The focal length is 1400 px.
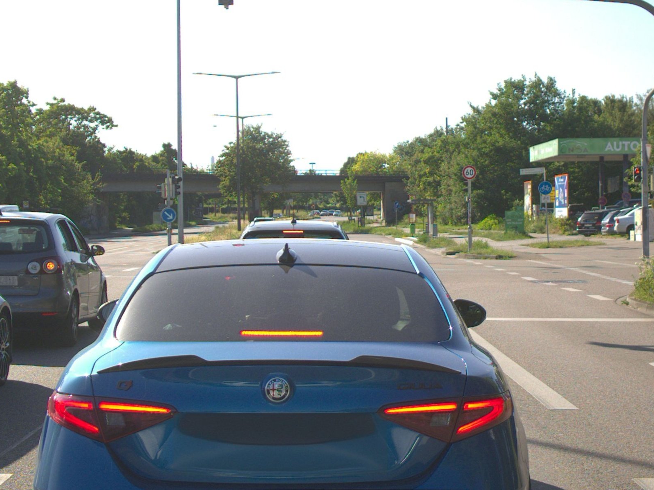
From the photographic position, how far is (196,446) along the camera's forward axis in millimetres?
4621

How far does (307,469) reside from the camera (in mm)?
4618

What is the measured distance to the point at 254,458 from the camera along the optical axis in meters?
4.68

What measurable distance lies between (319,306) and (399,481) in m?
0.64

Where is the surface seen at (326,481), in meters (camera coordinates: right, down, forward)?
(0.00, 0.77, 4.60)

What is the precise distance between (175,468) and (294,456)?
0.39 metres

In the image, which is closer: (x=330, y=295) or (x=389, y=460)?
(x=389, y=460)

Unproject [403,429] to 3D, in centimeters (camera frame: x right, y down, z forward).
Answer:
(25, 60, 460)

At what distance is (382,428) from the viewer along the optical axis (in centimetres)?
463

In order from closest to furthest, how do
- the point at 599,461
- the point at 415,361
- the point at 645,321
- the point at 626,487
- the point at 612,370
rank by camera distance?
1. the point at 415,361
2. the point at 626,487
3. the point at 599,461
4. the point at 612,370
5. the point at 645,321

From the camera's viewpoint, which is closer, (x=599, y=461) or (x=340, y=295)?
(x=340, y=295)

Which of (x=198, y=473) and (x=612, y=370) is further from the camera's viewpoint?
(x=612, y=370)

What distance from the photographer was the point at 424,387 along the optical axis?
4584 mm

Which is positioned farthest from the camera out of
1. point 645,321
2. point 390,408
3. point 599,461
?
point 645,321

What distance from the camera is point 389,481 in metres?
4.63

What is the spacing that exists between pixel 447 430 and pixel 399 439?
164 mm

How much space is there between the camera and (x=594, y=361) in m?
15.1

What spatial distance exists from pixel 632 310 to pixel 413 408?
19.2 m

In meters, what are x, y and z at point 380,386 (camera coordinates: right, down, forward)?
(0.18, 0.46, 4.56)

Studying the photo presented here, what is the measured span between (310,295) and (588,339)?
43.9ft

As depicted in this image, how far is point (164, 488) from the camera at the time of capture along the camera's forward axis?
4603mm

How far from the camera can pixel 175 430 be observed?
4570 millimetres

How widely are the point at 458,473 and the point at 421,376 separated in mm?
360
